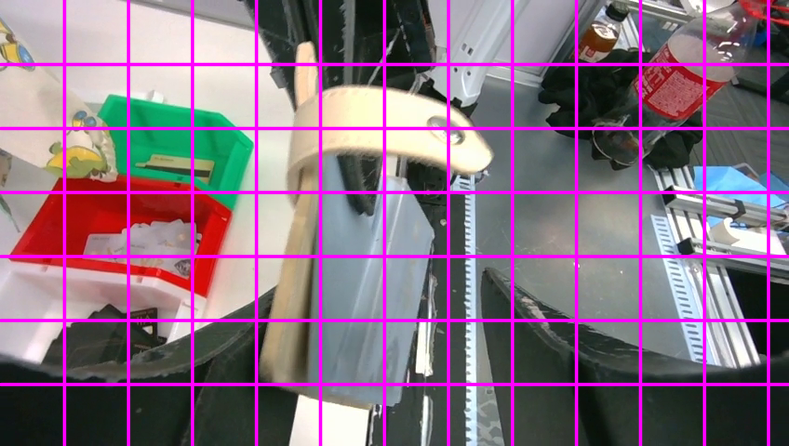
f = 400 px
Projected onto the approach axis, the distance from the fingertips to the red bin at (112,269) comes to 14.6 cm.
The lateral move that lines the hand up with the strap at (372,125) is 0.4 cm to the left.
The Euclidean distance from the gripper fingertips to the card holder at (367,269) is 1.1 cm.
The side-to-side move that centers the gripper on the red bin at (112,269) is 29.5 cm to the left.
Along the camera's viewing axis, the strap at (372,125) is 9.0 cm out.
